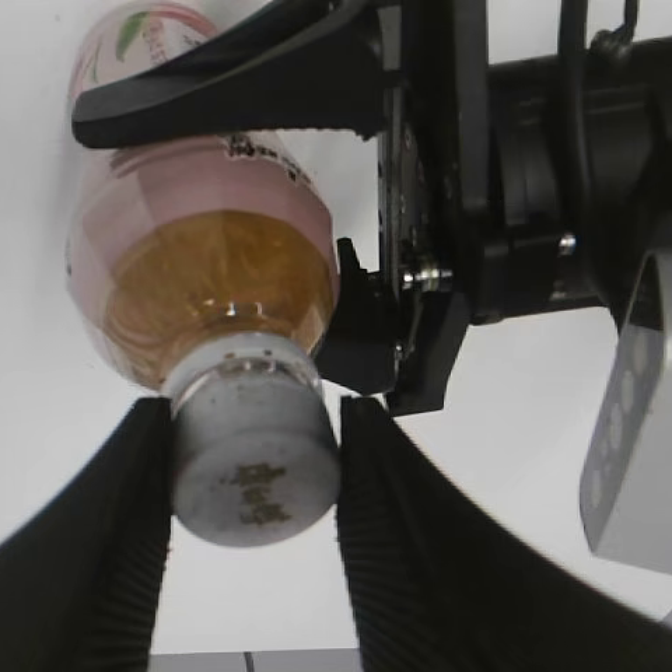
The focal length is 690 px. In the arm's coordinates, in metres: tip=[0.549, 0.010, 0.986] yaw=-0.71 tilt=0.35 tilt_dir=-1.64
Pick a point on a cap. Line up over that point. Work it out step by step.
Cap: pixel (255, 469)
Spot straight below the gripper: (258, 454)
Offset right in the picture ≈ -0.003 m
Offset up in the picture ≈ 0.011 m (measured parallel to the ground, though from here the point appears below the landing spot)
Picture right, in the arm's axes = (cos(yaw), sin(yaw)) = (cos(-0.71), sin(-0.71)) = (0.758, -0.652)
Picture up, in the arm's axes = (-sin(yaw), cos(yaw)) = (0.652, 0.758)
Move = offset right · picture right + offset up · picture up = -0.003 · (0.758, -0.652) + 0.011 · (0.652, 0.758) = (0.005, 0.010) m
Target = tip + move = (0.549, 0.010) + (0.005, 0.010) = (0.554, 0.020) m
Distance to move = √(0.005² + 0.010²) = 0.011 m
Lined up already (within 0.02 m)? 0.011 < 0.02, so yes
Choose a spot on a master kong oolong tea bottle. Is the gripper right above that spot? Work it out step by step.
Master kong oolong tea bottle: pixel (199, 287)
Spot straight below the gripper: (258, 454)
Offset right in the picture ≈ -0.005 m
Offset up in the picture ≈ 0.017 m
Picture right, in the arm's axes = (cos(yaw), sin(yaw)) = (cos(-0.71), sin(-0.71)) = (0.758, -0.652)
Picture up, in the arm's axes = (-sin(yaw), cos(yaw)) = (0.652, 0.758)
Move = offset right · picture right + offset up · picture up = -0.005 · (0.758, -0.652) + 0.017 · (0.652, 0.758) = (0.007, 0.016) m
Target = tip + move = (0.549, 0.010) + (0.007, 0.016) = (0.556, 0.026) m
Distance to move = √(0.007² + 0.016²) = 0.017 m
Lined up (within 0.02 m)? 0.017 < 0.02, so yes
